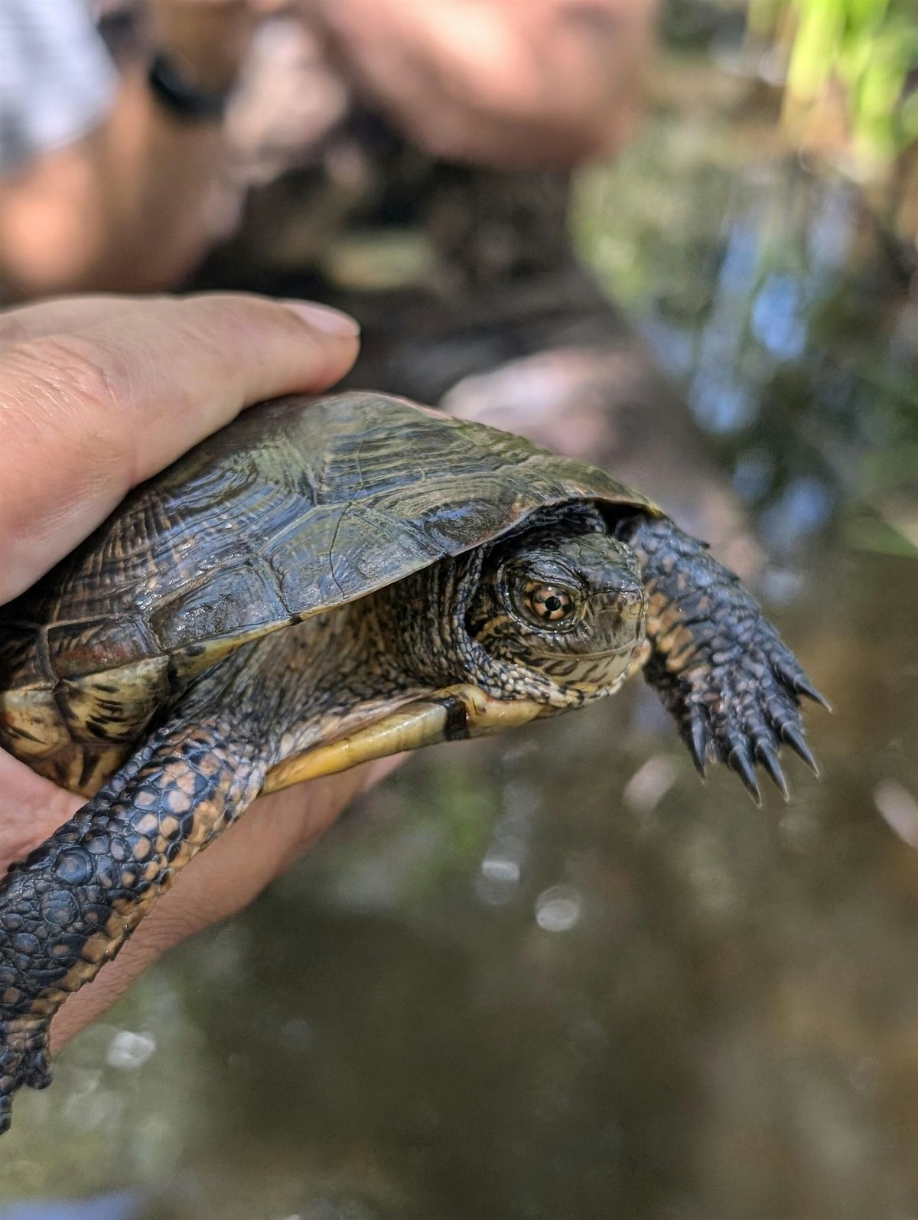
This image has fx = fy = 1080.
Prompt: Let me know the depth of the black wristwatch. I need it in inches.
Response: roughly 18.0 in

